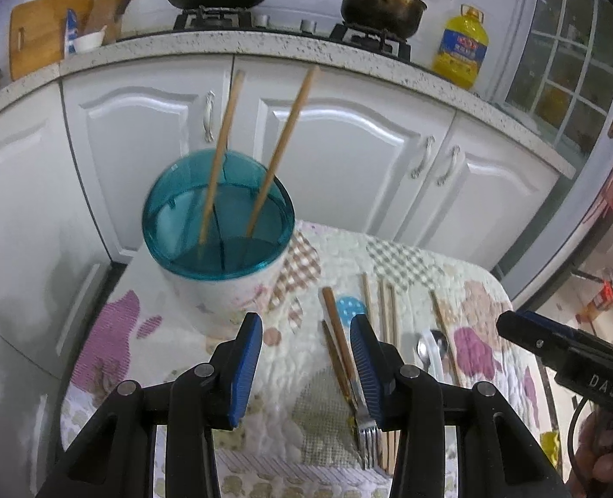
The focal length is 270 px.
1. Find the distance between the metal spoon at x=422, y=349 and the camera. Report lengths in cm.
about 26.7 centimeters
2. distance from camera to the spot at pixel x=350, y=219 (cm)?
about 63.4 centimeters
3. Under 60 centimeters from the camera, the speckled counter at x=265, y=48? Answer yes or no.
yes
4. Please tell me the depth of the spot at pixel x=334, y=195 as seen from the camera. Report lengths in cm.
about 58.5 centimeters
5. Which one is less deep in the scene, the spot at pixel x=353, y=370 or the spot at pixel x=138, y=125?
the spot at pixel x=353, y=370
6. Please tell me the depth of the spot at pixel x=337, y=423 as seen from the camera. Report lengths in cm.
about 20.2 centimeters
